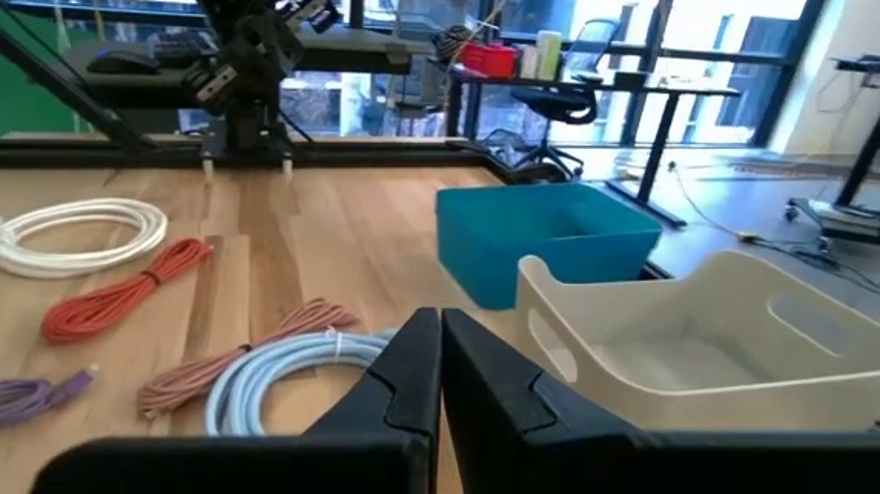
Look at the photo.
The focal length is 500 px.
Is the white bin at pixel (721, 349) within a radius of 22 cm around the gripper fingertips? Return a boolean. Answer: False
